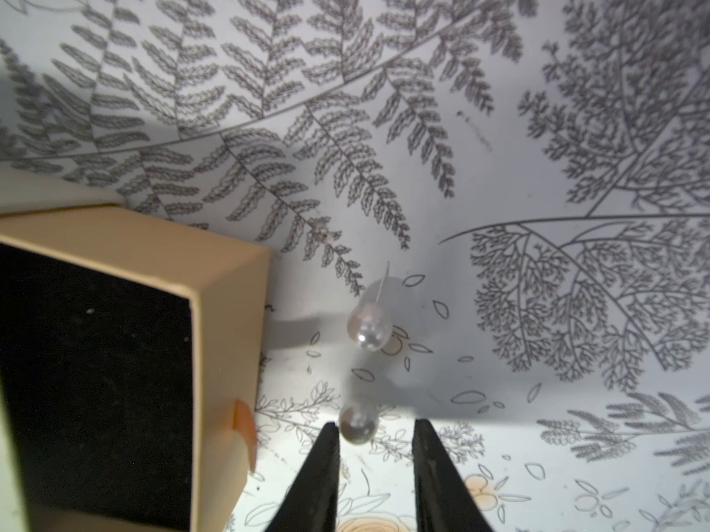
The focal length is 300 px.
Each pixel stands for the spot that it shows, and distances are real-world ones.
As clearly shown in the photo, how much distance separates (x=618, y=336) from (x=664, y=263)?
0.90 inches

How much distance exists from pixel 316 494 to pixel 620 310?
0.310ft

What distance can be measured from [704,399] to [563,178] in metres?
0.084

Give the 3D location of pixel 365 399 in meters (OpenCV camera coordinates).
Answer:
(0.004, 0.043, 0.102)

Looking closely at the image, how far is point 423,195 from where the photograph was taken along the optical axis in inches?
3.19

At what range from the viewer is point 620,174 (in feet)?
0.240

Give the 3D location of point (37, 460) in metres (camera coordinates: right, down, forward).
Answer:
(-0.084, 0.048, 0.084)

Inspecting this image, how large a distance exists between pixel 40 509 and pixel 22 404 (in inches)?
1.32

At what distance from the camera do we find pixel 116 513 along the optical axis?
0.093m

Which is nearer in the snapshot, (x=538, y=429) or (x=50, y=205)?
(x=50, y=205)

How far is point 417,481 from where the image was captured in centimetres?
8.5

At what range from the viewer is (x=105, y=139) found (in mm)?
88

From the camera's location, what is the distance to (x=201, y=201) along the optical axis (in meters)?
0.089

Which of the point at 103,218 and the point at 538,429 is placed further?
the point at 538,429

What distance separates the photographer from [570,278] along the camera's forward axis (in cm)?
8.2

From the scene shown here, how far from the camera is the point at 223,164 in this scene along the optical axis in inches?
3.37
